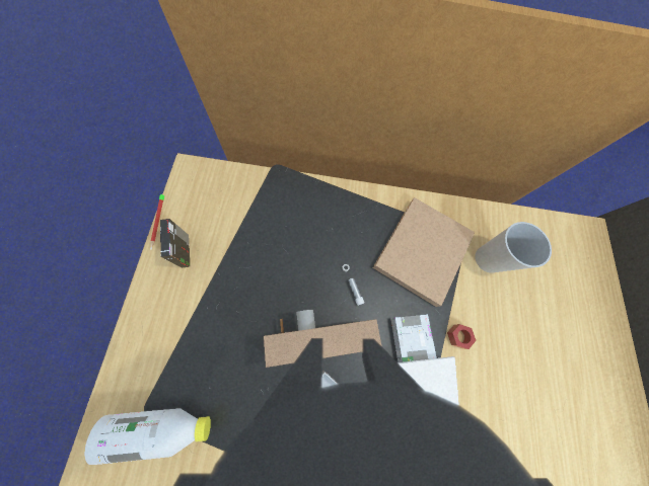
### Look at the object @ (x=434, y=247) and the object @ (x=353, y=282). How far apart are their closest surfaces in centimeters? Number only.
4.5

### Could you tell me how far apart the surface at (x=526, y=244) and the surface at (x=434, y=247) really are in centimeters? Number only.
16.3

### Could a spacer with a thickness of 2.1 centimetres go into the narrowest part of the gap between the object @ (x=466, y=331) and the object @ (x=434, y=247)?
Yep

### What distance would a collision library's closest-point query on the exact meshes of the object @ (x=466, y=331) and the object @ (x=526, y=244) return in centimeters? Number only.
12.3

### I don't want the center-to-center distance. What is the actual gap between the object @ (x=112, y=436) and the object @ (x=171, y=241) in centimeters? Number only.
22.6

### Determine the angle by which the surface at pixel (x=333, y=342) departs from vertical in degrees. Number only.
90

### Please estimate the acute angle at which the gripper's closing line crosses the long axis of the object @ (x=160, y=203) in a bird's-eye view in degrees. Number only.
90

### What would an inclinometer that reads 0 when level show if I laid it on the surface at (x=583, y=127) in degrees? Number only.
90

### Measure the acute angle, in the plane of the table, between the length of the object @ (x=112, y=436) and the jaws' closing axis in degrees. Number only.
4

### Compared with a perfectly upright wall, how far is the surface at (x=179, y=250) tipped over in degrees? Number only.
0

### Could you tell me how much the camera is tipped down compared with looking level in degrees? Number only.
71

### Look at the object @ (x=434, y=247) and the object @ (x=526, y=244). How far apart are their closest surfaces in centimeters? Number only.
2.4

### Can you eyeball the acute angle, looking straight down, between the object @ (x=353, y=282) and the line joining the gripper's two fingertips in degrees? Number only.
69

